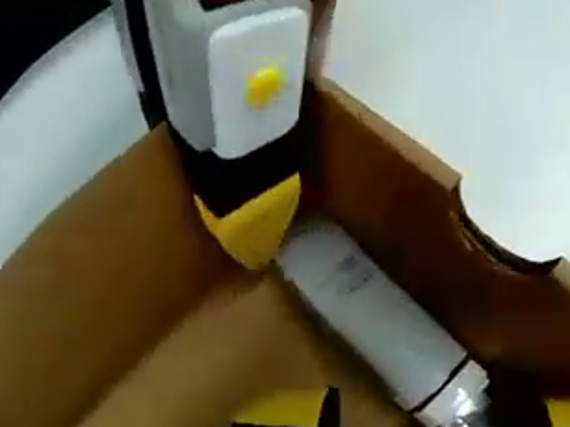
1. Can you tell if point (481, 203) is closer to the camera than point (288, 258)?
no
2. Point (194, 379) or point (355, 71), which one's closer?
point (194, 379)
3. the depth at point (548, 377)? I need it in metres.
about 0.091 m
4. How far is point (481, 203) to point (355, 71)? I need it in metres.
about 0.118 m
5. What is the distance between the camera and point (546, 310)? I need it in metres.
about 0.077 m
6. What distance is point (320, 121) from the camera at? I need it in metres.
about 0.110 m
7. how far is it point (194, 379) to point (548, 377)
I need it in metres.
about 0.136 m
8. I need the actual distance from point (546, 310) to point (320, 121), not the on-screen one. I need it in metres.
about 0.080 m
